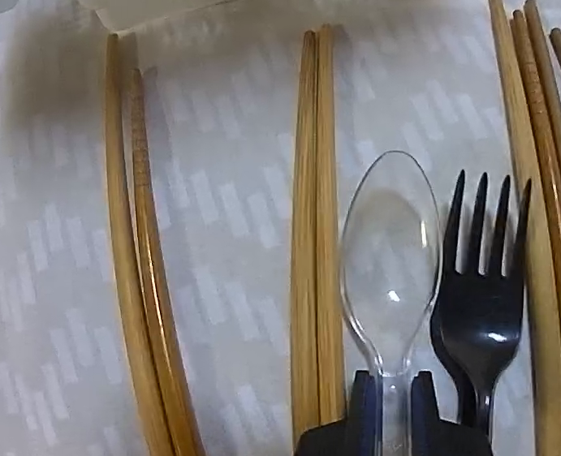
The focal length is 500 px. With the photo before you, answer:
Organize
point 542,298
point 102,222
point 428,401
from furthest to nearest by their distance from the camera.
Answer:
1. point 102,222
2. point 542,298
3. point 428,401

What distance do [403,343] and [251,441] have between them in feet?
0.162

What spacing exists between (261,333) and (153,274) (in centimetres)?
3.5

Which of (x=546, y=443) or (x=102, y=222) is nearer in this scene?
(x=546, y=443)

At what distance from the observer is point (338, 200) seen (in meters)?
0.141

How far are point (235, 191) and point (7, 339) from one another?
88 mm

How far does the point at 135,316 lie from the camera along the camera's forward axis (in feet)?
0.447

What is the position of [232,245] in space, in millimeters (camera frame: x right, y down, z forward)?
(-14, 5, 141)

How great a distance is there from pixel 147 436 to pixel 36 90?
4.96 inches

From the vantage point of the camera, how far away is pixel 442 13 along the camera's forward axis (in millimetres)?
156

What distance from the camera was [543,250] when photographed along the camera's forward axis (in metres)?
0.128

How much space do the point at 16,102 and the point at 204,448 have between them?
138 millimetres

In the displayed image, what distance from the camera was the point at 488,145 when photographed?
0.462ft

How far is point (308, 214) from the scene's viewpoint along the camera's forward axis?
0.139 m

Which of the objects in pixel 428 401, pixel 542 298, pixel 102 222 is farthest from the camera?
pixel 102 222

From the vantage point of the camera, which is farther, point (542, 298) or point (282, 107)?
point (282, 107)

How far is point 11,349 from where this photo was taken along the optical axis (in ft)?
0.461

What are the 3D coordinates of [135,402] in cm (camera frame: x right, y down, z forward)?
(-4.3, 4.7, 13.2)

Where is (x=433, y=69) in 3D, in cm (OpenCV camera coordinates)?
(4.7, -5.2, 15.0)

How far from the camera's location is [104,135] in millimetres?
156

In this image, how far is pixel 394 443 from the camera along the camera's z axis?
121 millimetres

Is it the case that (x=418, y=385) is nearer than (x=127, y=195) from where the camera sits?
Yes
